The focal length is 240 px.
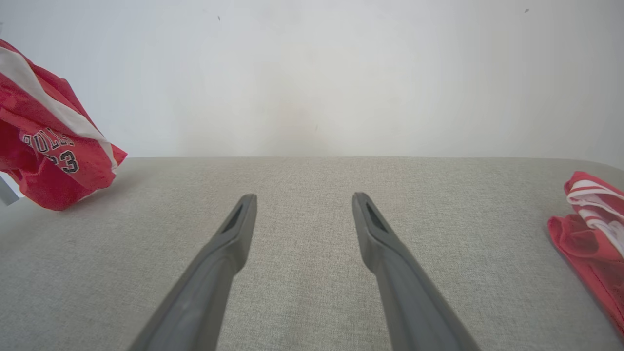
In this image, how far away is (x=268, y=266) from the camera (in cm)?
21.6

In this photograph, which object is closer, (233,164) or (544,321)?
(544,321)

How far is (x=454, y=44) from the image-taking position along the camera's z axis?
0.43 meters

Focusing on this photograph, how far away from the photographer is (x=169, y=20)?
0.51 m

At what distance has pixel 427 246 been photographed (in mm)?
216

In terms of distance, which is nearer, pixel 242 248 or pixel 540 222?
pixel 242 248

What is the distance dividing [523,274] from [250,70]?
569 millimetres

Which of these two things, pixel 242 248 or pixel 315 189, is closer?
pixel 242 248

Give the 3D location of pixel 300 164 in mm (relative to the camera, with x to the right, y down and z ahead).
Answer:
(-20, -47, 396)

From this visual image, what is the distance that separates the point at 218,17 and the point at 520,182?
1.983 feet

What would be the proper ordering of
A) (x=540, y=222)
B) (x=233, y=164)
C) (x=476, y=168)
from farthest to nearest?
(x=233, y=164), (x=476, y=168), (x=540, y=222)

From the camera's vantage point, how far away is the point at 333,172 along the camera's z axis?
1.151 ft

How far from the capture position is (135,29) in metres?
0.54

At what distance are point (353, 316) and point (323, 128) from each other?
458 millimetres

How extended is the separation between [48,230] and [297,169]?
343mm

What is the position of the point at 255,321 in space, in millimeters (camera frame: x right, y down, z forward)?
(-43, 96, 178)

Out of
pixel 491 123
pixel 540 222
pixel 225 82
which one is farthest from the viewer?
pixel 225 82

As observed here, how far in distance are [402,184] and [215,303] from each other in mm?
281

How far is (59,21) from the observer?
1.855ft

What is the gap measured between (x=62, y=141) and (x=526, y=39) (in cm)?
72.8

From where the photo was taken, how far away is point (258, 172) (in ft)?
1.24

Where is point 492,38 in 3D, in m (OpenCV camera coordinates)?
(0.316, -0.272, 0.408)

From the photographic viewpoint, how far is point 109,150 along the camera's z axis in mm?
352
